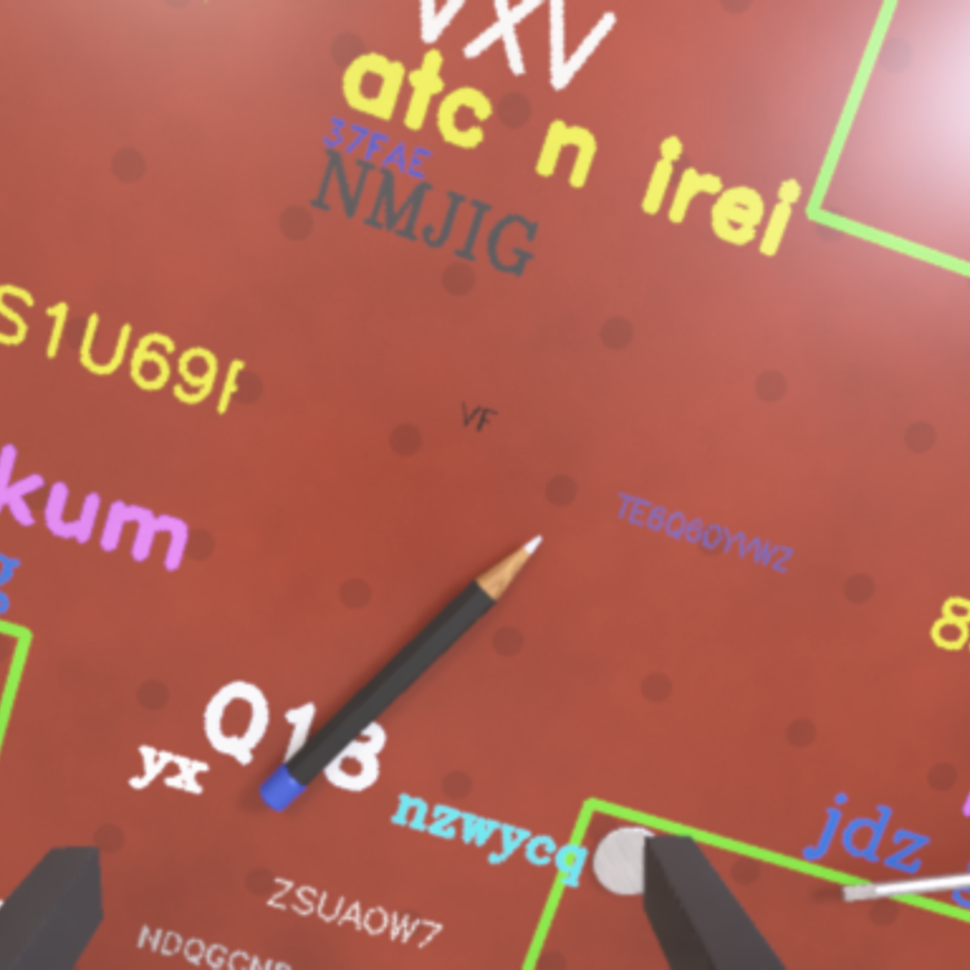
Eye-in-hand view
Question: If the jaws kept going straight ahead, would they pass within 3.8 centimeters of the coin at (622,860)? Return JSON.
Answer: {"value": false}

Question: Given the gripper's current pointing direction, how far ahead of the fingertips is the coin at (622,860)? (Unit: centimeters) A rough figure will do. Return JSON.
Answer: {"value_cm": 10}

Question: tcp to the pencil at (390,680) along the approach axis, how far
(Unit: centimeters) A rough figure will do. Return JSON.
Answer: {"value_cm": 9}

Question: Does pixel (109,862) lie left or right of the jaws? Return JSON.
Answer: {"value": "left"}

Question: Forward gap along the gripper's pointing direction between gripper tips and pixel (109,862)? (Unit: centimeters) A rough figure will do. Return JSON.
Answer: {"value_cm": 10}

